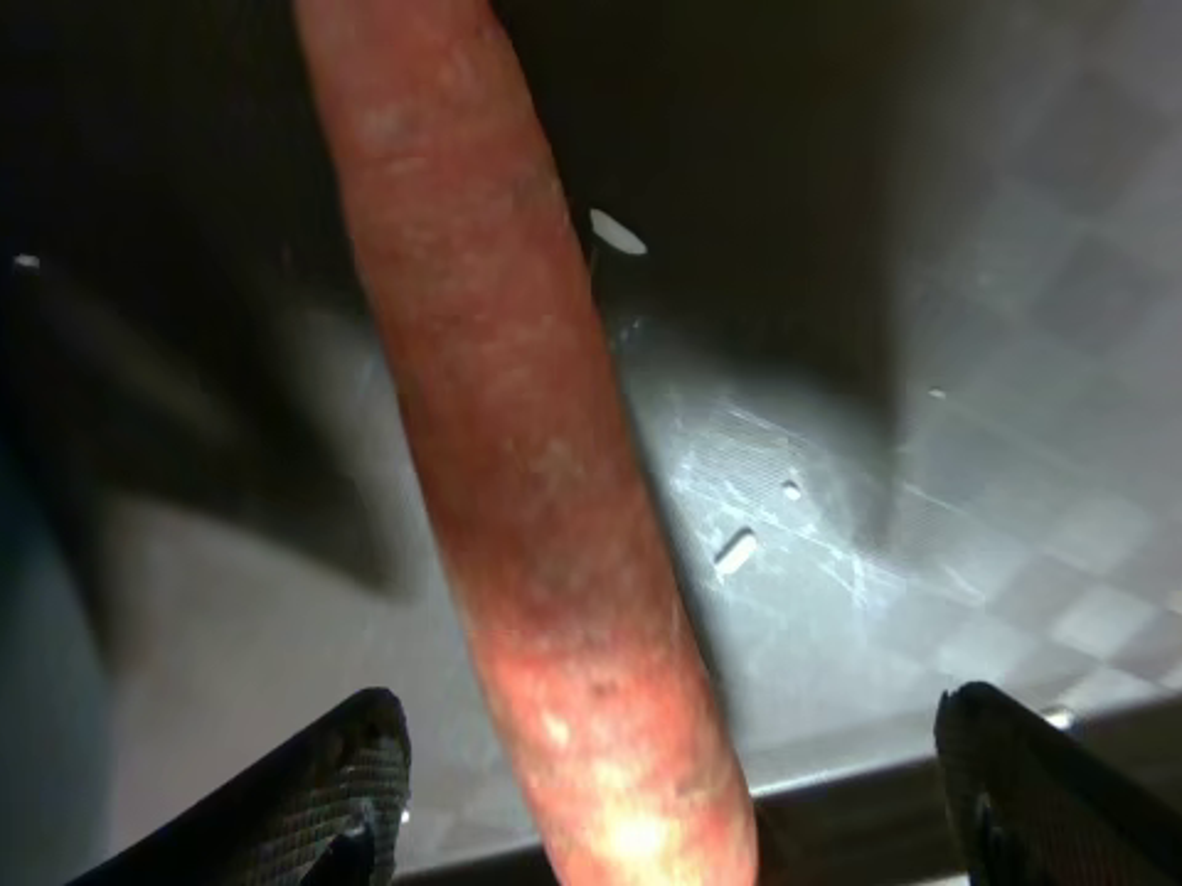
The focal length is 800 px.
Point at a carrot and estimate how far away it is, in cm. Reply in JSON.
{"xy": [454, 200], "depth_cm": 6.4}
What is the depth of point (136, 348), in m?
0.085
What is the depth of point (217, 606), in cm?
10.4
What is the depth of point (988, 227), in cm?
8.5
